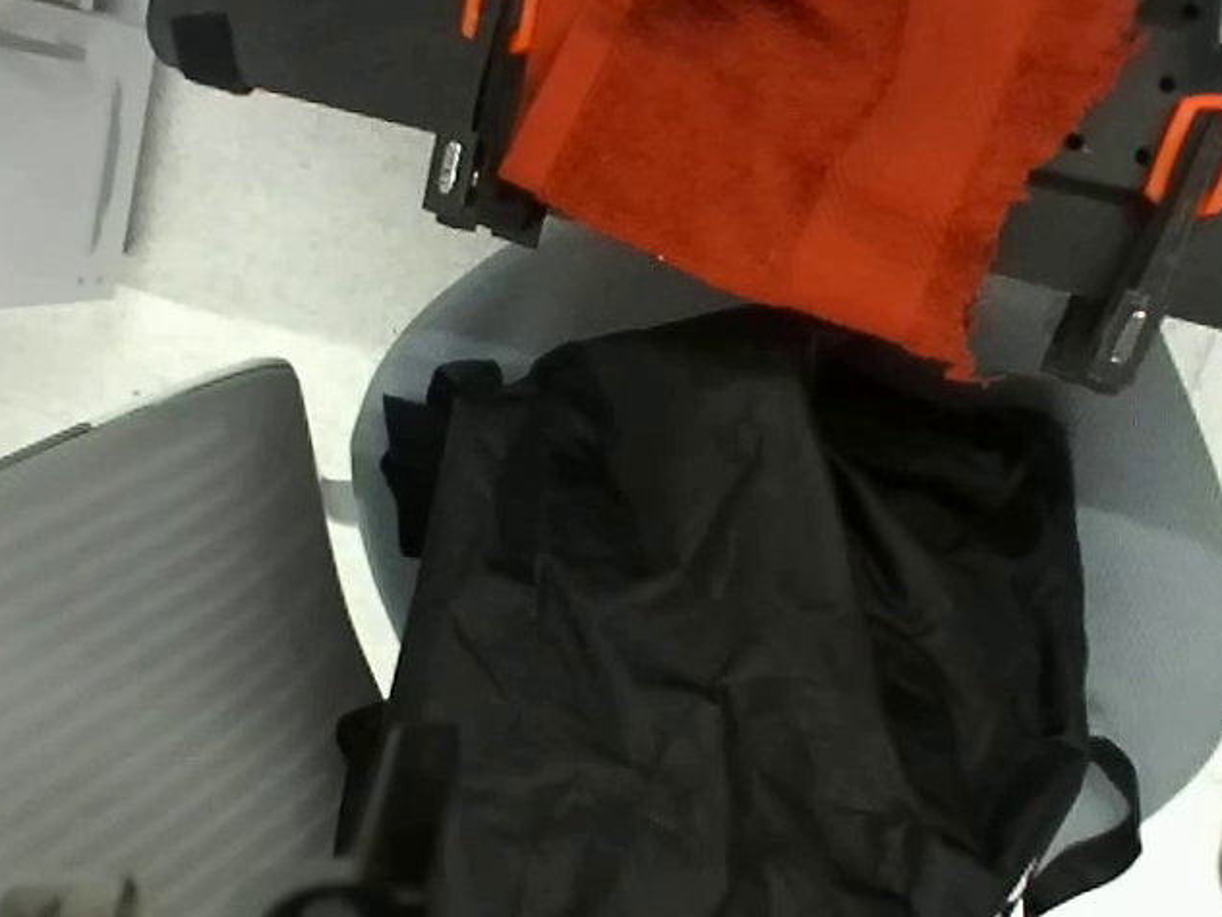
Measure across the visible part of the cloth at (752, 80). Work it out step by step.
Real span ~ 20.3 cm
Edge pixels: (538, 30), (1056, 151)
Span in pixels = sqrt((1056 - 538)**2 + (151 - 30)**2) = 532 px
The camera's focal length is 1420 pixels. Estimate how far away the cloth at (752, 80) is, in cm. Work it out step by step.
Depth = focal length * real span / span in pixels = 1420 * 20.3 / 532 = 54.2 cm
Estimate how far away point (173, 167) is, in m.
1.40
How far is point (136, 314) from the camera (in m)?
1.45
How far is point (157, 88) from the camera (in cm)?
138.6
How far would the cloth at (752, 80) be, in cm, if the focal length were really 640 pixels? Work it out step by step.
Depth = focal length * real span / span in pixels = 640 * 20.3 / 532 = 24.4 cm
